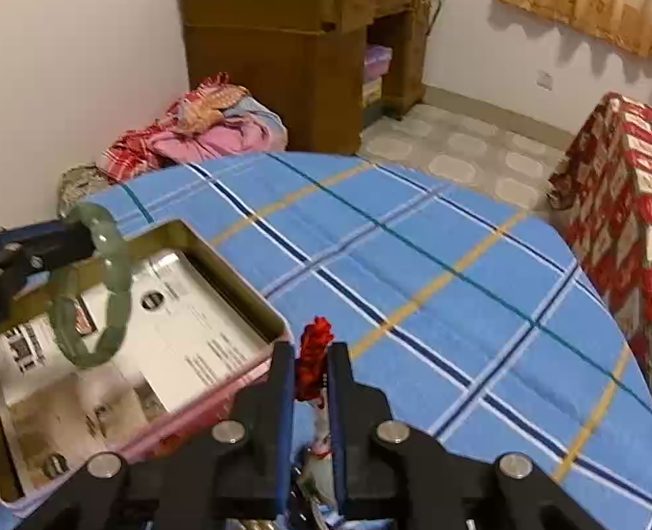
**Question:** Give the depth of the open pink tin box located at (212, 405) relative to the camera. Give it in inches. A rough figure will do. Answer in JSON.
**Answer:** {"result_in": 8}

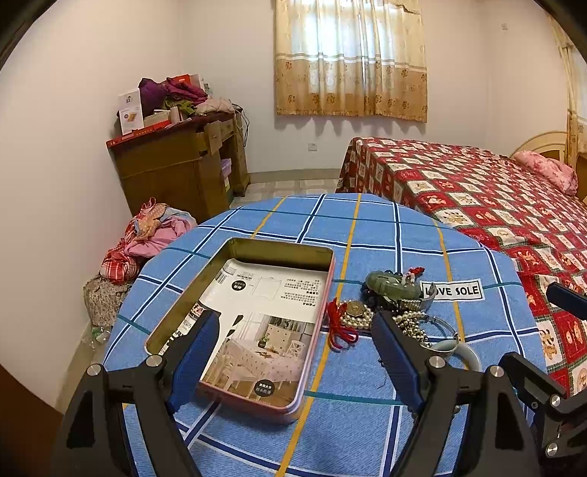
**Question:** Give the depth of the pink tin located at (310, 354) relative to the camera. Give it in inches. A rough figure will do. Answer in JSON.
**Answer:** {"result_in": 7}

